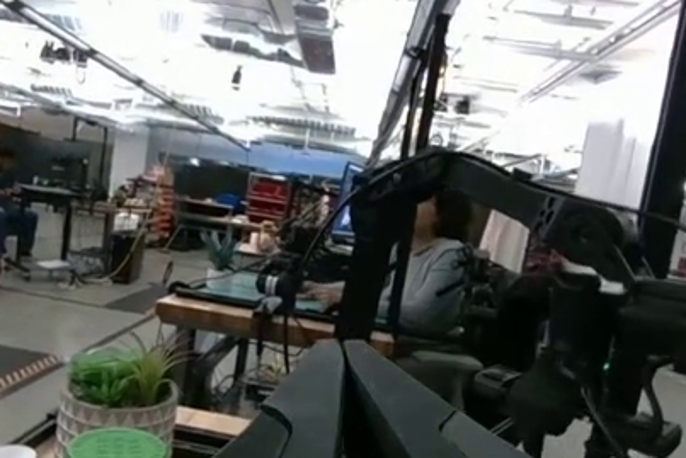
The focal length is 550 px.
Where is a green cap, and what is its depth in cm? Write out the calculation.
Location: (109, 452)
Opposite edges: (67, 452), (167, 452)
Span in the image = 167 - 67 = 100 px
Physical span ~ 4.3 cm
Distance = focal length * physical span / span in the image = 550 * 4.3 / 100 = 23.6 cm
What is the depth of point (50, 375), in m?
3.238
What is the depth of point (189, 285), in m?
2.080
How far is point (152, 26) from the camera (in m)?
5.209
